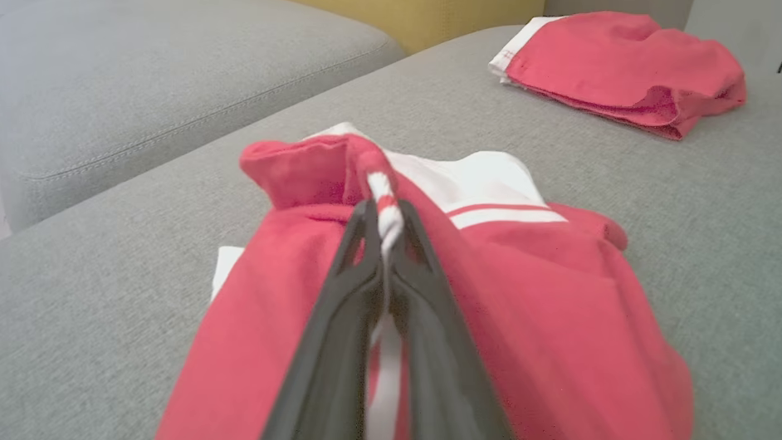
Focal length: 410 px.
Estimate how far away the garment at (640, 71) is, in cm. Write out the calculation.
Physical size ~ 18.1 cm
Endpoints: (519, 32), (741, 104)
Apparent size = sqrt((741 - 519)**2 + (104 - 32)**2) = 233 px
Depth = focal length * physical size / apparent size = 410 * 18.1 / 233 = 31.8 cm
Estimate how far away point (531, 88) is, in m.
0.34
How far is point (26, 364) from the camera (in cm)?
17.1
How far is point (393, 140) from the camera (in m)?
0.29
